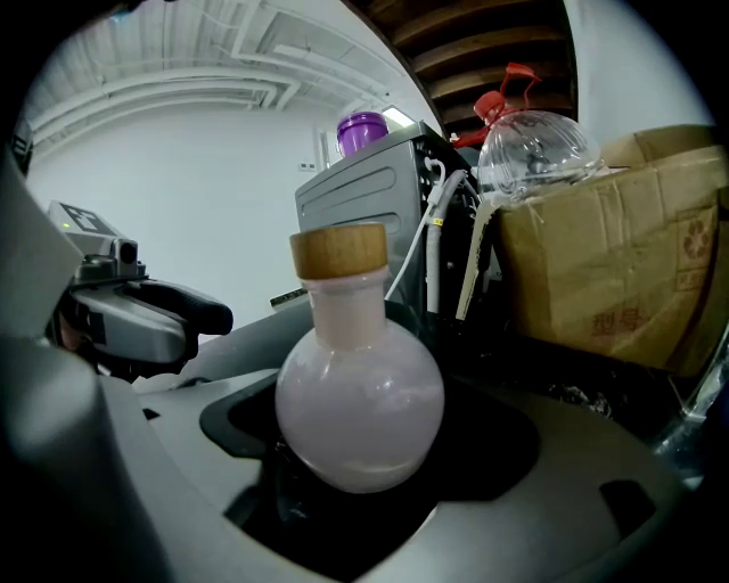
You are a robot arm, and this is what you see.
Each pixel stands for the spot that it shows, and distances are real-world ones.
* **point-to-point distance the point at (262, 314)–the point at (212, 344):** 1.83m
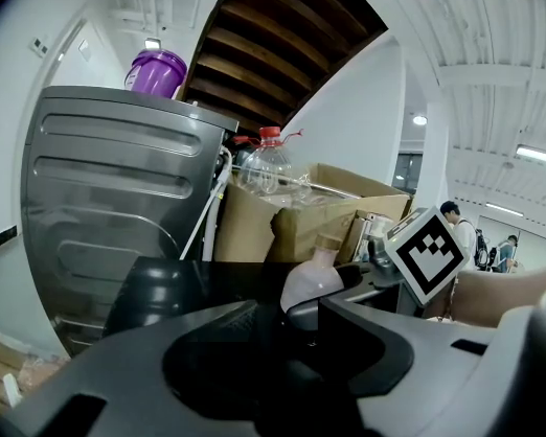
* **point-to-point distance the point at (205, 185)–the point at (231, 307):** 0.33m
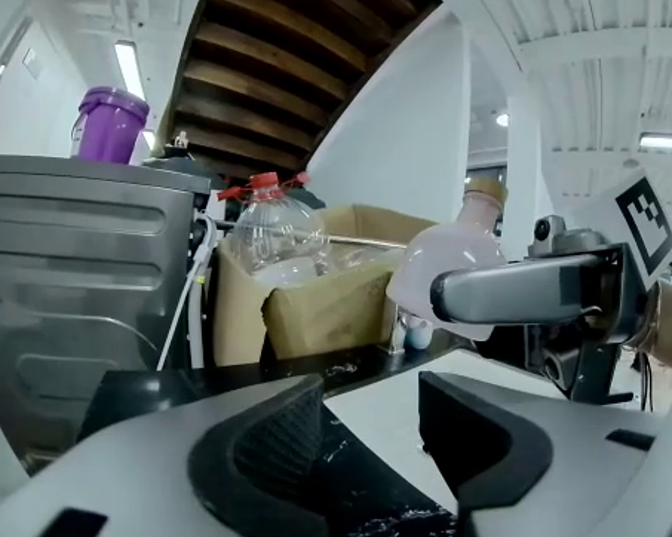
* **point-to-point distance the point at (303, 367)–the point at (190, 143):** 2.20m
